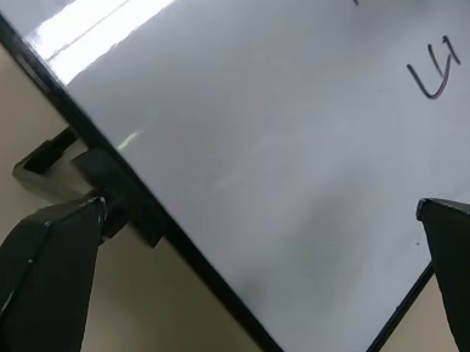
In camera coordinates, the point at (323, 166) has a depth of 15 centimeters.
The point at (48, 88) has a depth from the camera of 11 centimeters.
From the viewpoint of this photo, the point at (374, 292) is 16 centimeters away.
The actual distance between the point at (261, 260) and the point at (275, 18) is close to 7 centimeters.
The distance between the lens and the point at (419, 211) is 11 centimeters.
